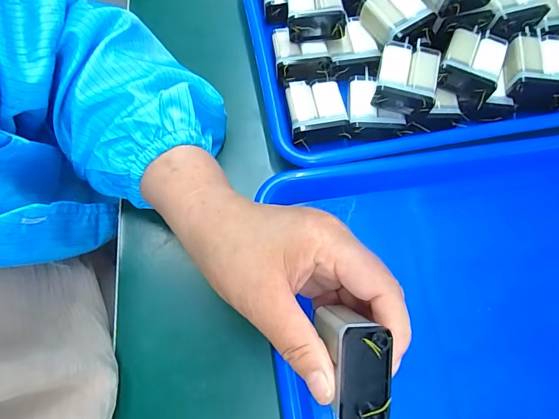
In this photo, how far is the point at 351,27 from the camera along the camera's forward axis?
344 mm

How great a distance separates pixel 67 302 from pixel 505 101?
378 millimetres

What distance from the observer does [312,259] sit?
185 millimetres

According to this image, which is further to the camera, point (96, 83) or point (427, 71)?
point (427, 71)

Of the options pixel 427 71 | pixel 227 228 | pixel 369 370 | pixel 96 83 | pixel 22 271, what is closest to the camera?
pixel 369 370

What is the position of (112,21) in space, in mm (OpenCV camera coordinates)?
(-120, -135, 271)

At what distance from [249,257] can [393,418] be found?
0.557 feet

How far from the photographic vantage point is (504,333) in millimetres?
282

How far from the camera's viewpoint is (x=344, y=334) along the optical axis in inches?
6.88

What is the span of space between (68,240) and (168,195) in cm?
8.0

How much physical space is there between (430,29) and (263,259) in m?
0.278

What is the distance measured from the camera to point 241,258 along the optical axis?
0.623ft

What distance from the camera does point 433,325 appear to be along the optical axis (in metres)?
0.282

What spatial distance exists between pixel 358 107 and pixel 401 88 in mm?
37

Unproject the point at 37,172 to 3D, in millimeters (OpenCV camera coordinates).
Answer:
(-165, -25, 257)

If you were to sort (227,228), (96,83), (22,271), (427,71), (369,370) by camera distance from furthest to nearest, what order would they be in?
(427,71) → (96,83) → (22,271) → (227,228) → (369,370)

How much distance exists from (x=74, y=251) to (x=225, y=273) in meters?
0.138

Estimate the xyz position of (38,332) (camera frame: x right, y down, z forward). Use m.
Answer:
(-0.144, 0.073, 0.225)

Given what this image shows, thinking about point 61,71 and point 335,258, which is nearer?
point 335,258

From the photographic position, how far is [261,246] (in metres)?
0.189

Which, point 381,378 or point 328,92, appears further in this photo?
point 328,92

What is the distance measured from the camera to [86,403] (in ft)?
0.753

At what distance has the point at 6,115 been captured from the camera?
0.234 meters
